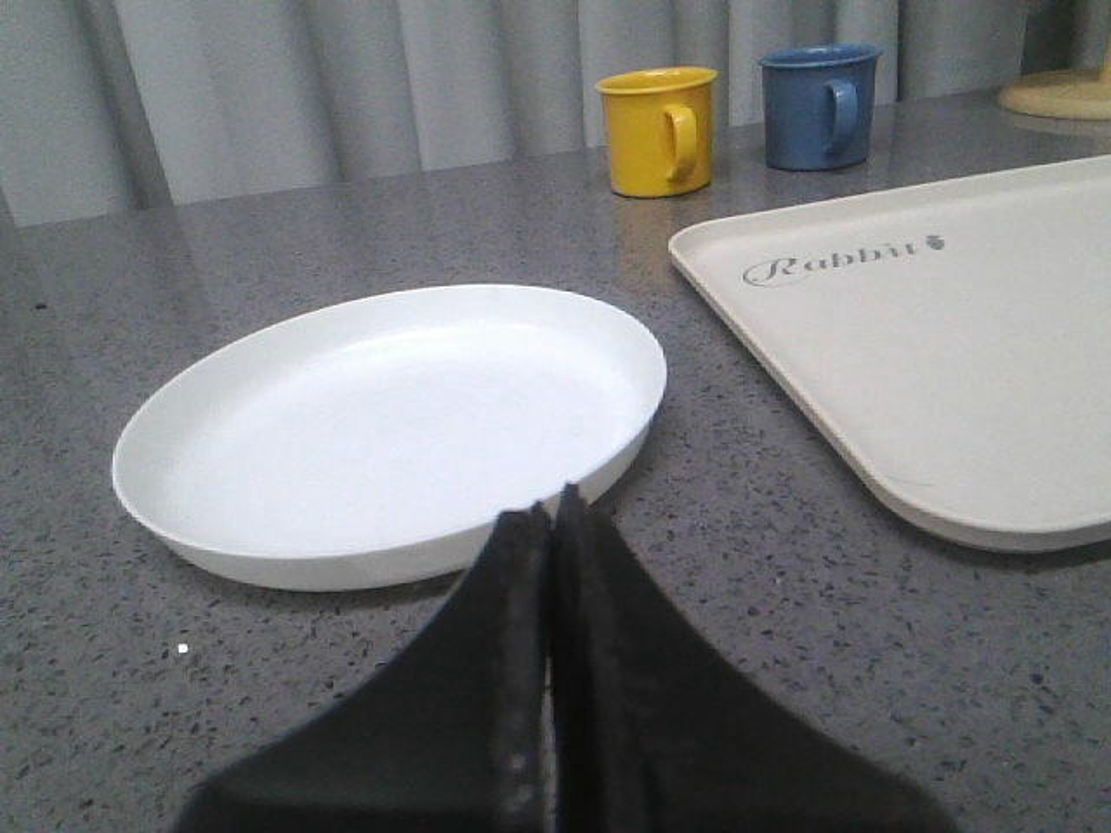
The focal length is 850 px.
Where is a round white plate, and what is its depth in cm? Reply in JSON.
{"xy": [344, 450], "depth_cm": 30.4}
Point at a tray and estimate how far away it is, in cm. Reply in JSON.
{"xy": [931, 320], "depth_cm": 33.9}
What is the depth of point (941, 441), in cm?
26.3
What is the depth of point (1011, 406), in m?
0.275
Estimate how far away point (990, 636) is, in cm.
19.5
